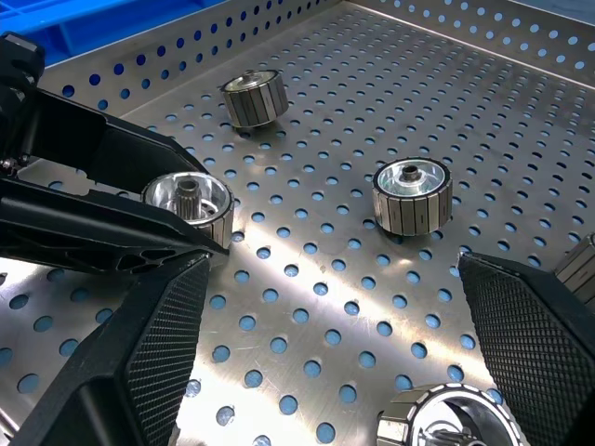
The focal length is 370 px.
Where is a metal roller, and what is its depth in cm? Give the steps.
Position in the image: (412, 186)
Endpoints: (374, 196), (451, 196)
Span in the image = 451 - 374 = 77 px
Actual span ≈ 3.5 cm
Depth = focal length * actual span / span in the image = 370 * 3.5 / 77 = 16.8 cm
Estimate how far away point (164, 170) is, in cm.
17.3
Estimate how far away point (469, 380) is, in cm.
14.6
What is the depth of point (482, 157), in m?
0.239
